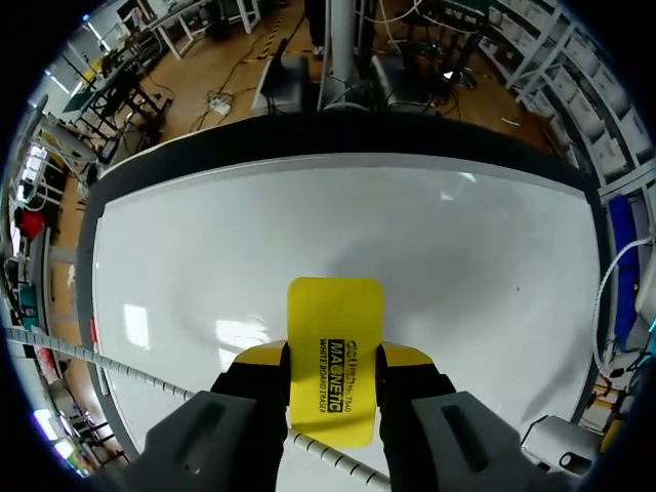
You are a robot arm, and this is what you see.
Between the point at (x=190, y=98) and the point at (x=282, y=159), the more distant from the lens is the point at (x=190, y=98).
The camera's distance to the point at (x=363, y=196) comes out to 179 millimeters.
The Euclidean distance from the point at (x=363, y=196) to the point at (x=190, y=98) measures 2005 millimeters.
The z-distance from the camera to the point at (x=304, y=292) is 99 millimeters.
